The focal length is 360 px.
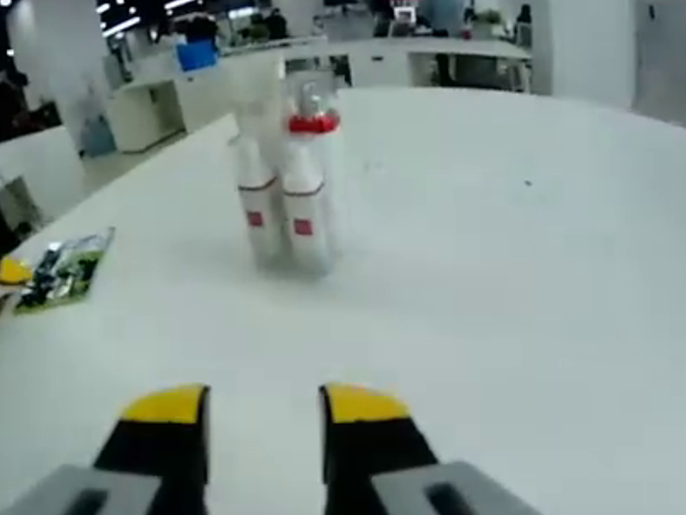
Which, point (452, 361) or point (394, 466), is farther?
point (452, 361)

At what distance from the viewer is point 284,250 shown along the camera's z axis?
1.088ft

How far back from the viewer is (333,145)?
0.902 feet

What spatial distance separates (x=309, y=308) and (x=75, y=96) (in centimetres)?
453.5

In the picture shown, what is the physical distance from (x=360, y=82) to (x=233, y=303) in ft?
6.983

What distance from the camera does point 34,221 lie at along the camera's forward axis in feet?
4.786

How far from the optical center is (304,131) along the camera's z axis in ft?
0.871

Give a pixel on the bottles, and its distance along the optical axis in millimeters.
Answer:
(286, 186), 266 millimeters

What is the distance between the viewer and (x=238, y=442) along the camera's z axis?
188 mm

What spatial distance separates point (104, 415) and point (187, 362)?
77 mm

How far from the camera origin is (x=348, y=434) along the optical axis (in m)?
0.088

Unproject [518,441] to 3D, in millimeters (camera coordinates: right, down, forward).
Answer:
(112, 110, 176)

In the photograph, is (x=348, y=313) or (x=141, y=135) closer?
(x=348, y=313)

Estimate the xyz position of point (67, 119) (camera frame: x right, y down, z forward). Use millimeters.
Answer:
(-3160, -1606, 2994)

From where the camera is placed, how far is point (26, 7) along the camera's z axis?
2.068 meters

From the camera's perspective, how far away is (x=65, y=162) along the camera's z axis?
150.9 cm

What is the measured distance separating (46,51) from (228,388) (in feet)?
15.155

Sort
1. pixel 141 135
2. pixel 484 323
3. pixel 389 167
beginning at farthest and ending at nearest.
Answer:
pixel 141 135 > pixel 389 167 > pixel 484 323

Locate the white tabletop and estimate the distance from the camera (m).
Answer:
(537, 284), 0.289 m
